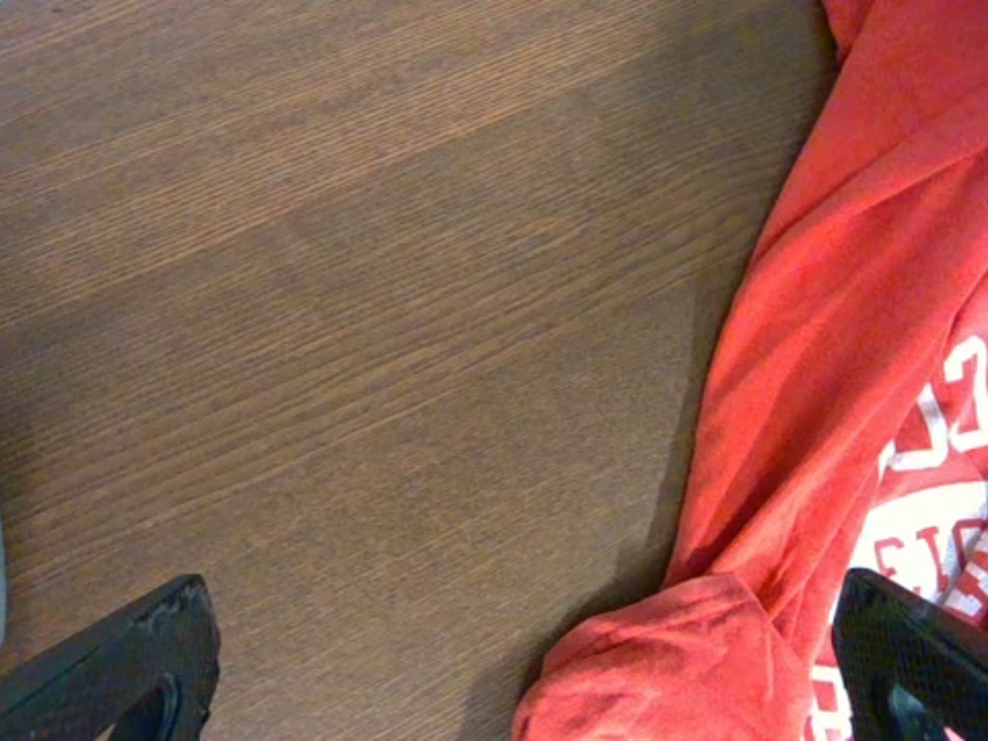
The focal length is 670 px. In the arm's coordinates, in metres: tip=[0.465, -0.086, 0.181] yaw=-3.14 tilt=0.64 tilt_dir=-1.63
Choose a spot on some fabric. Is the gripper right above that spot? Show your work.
Fabric: at (943, 420)
Where the gripper would land: (506, 532)
Gap right in the picture ≈ 0.194 m
Gap up in the picture ≈ 0.049 m
Picture right, in the arm's axes = (cos(yaw), sin(yaw)) = (cos(-3.14), sin(-3.14)) = (-1.000, -0.002)
Picture up, in the arm's axes = (-sin(yaw), cos(yaw)) = (0.002, -1.000)
Move = gap right * picture right + gap up * picture up = 0.194 * (-1.000, -0.002) + 0.049 * (0.002, -1.000) = (-0.194, -0.049) m
Target = tip + move = (0.465, -0.086) + (-0.194, -0.049) = (0.271, -0.135) m
Length of the move = sqrt((-0.194)^2 + (-0.049)^2) = 0.200 m
Lined up (within 0.02 m)? 0.200 >= 0.02, so no
